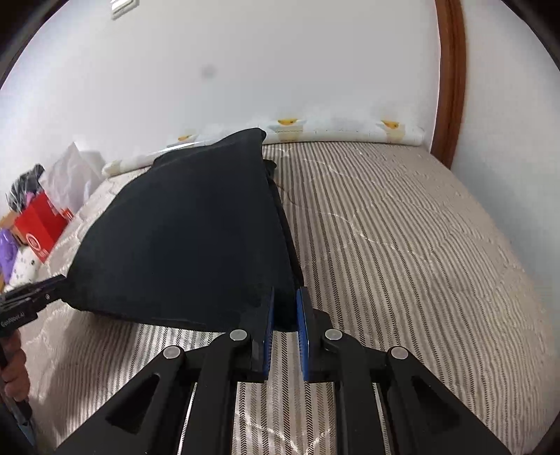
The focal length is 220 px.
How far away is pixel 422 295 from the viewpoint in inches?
6.85

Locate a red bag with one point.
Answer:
[40,228]

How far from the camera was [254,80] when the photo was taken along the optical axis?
1.273 ft

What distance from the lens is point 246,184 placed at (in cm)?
18.1

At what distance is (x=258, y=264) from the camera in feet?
0.437

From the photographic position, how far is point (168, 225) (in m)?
0.167

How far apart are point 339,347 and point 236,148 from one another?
22.5 cm

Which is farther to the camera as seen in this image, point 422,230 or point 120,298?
point 422,230

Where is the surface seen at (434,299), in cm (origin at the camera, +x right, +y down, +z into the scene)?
(14.7, 5.8, 16.9)

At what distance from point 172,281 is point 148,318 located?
0.128 feet

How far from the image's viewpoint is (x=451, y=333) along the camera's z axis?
0.459 feet

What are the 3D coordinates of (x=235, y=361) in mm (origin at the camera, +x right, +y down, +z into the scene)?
(-18, 43, 67)

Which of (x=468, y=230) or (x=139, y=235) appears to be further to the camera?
(x=468, y=230)

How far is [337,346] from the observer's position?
7.1 cm

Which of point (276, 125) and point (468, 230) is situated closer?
point (468, 230)

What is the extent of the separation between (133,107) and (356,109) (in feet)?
1.898

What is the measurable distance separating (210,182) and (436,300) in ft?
0.815

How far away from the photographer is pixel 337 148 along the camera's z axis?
42.3 centimetres
